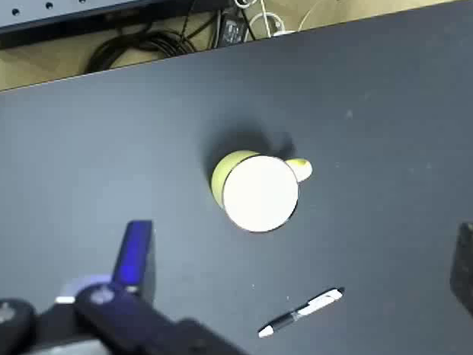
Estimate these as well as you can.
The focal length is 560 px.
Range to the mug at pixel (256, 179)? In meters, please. 0.66 meters.
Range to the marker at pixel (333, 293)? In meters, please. 0.80 meters.
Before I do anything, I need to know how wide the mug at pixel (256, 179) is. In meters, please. 0.11 meters.
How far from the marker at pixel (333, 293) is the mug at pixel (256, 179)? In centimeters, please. 25 centimeters.
